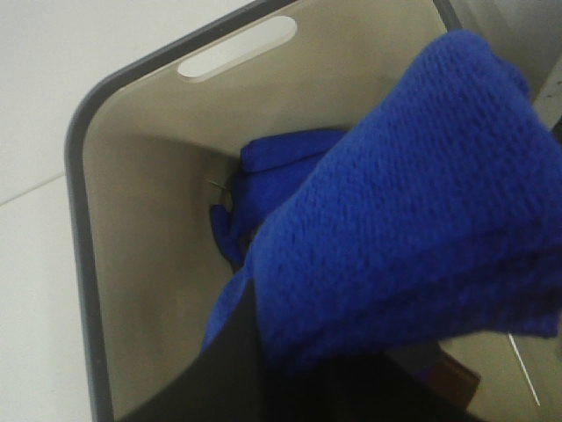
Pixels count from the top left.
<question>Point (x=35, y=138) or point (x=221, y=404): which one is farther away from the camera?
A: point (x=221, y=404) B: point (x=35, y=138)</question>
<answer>B</answer>
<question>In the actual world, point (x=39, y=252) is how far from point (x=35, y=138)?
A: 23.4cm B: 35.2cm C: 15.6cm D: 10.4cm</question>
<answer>C</answer>
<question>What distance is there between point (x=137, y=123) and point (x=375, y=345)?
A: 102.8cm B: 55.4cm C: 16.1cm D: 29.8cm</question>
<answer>D</answer>
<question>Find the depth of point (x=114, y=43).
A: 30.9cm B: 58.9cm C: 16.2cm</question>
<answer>B</answer>
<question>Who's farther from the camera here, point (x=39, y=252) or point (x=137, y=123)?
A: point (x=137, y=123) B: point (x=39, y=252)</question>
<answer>B</answer>
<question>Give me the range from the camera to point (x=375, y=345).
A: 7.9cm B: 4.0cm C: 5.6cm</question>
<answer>A</answer>
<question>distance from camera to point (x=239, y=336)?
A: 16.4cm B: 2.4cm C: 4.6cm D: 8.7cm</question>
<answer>D</answer>
